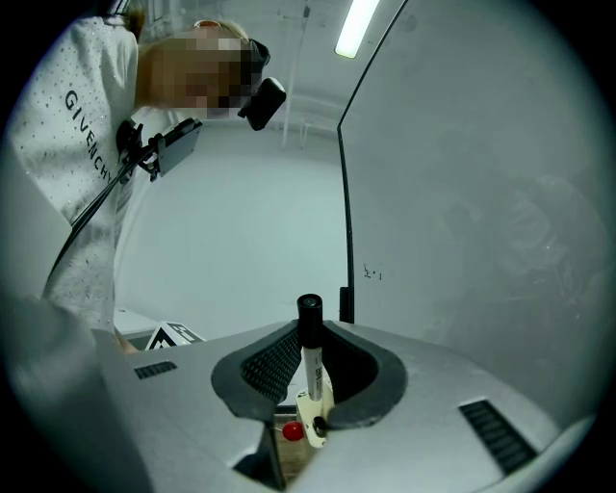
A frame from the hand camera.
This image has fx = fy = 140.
[INFO] est. distance the whiteboard marker located at (309, 360) to point (238, 235): 147.5 centimeters
[INFO] line length point (201, 207) to point (375, 192): 176.0 centimeters
[INFO] deeper of the whiteboard marker located at (309, 360) and point (238, 235): Point (238, 235)
[INFO] point (362, 298) / point (396, 258) distance: 9.7 centimeters
[INFO] point (261, 240) depth value: 141.7 centimeters
[INFO] range to point (375, 192): 23.6 centimeters
[INFO] depth to point (380, 286): 19.9 centimeters
[INFO] camera-nearest of point (201, 207) and point (362, 298): Point (362, 298)
